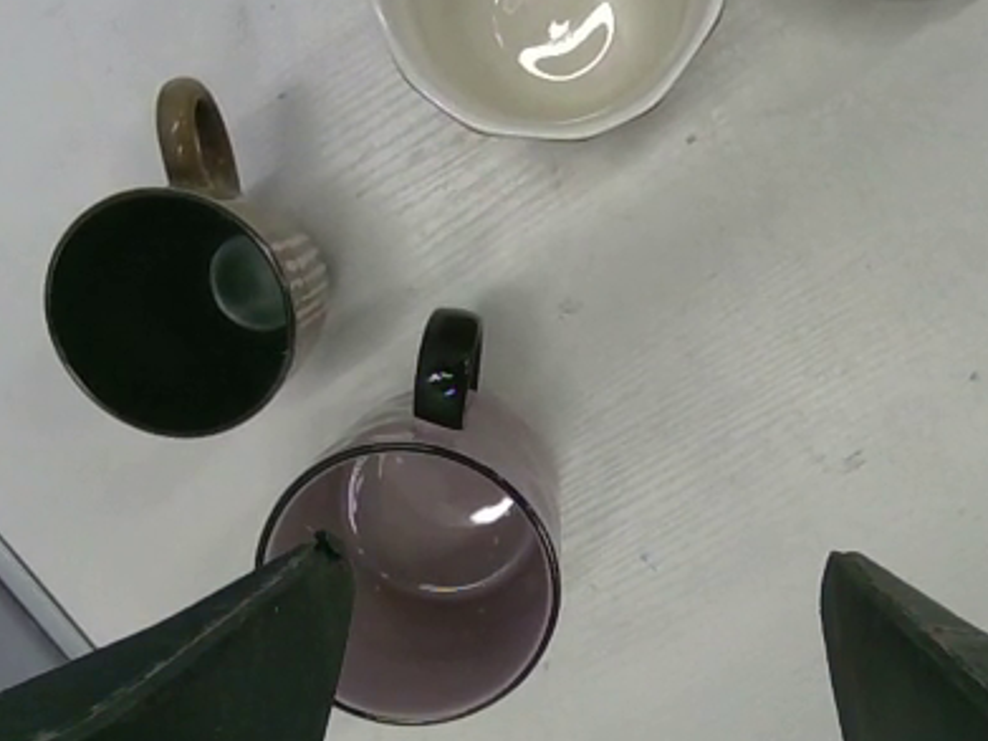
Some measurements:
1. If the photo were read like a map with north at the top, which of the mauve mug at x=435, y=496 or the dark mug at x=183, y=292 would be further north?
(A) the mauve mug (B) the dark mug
B
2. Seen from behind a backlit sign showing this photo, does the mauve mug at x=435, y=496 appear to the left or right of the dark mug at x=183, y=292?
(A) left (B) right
A
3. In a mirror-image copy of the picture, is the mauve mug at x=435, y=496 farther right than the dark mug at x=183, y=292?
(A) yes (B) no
B
